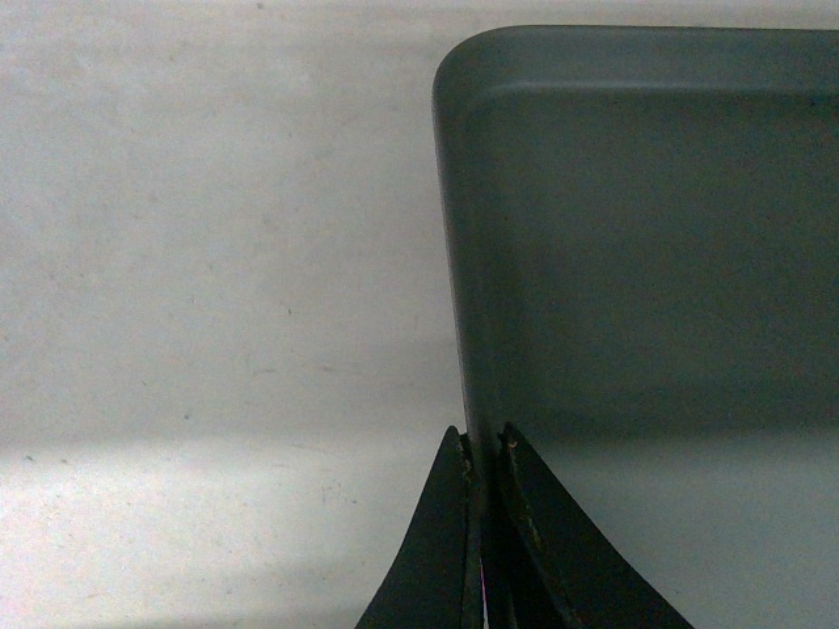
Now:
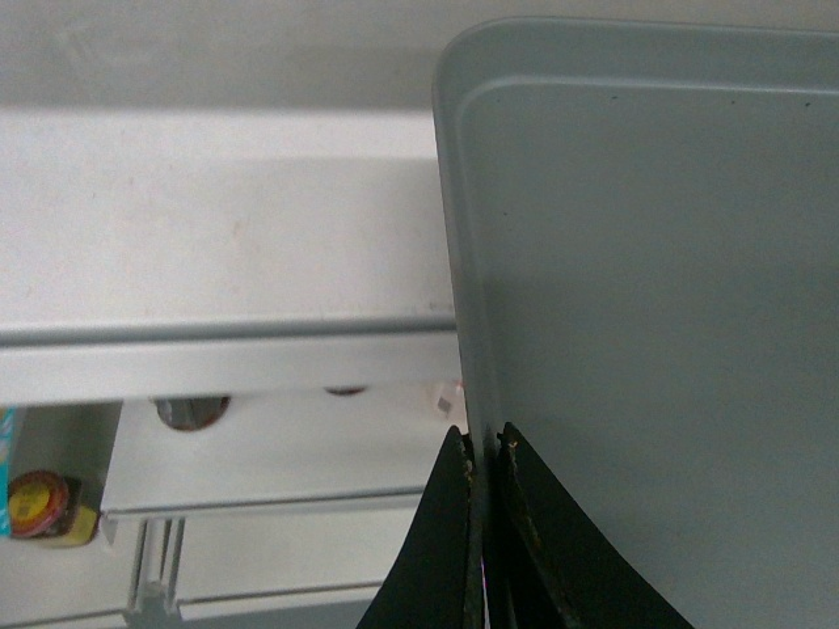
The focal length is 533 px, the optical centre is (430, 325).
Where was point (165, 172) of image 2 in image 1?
out of view
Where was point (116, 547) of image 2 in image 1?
out of view
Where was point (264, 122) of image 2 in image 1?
[181, 477]
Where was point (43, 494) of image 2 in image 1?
out of view
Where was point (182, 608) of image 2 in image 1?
out of view
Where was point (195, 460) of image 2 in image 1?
out of view
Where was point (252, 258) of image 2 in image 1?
out of view
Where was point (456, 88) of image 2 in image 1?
moved
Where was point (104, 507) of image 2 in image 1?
out of view
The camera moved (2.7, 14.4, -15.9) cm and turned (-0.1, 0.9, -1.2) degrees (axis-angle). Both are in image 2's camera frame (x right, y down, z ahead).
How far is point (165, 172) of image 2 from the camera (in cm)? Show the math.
Match in image 1: out of view, so can't triangulate
Depth by eye: about 25.9 cm
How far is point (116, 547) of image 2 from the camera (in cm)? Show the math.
Match in image 1: out of view, so can't triangulate
Depth by eye: about 65.7 cm
